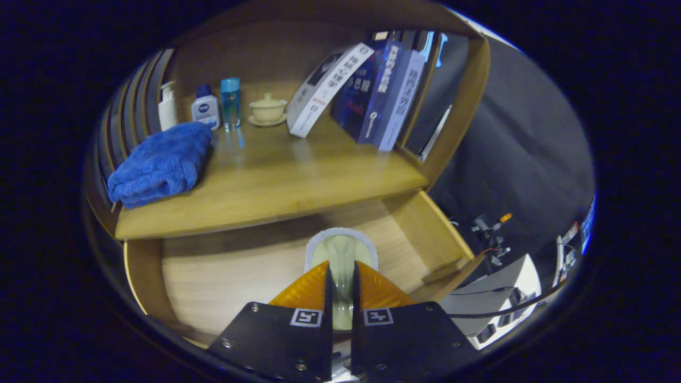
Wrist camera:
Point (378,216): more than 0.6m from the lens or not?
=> No
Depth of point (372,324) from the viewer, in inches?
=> Point (372,324) sits about 2.1in away.
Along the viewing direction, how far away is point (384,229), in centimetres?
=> 32.4cm from the camera.
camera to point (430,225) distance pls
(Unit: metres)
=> That's 0.268m.
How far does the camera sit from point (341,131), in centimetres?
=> Roughly 35.9cm from the viewpoint.
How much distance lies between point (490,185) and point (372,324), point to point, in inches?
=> About 37.1in apart.
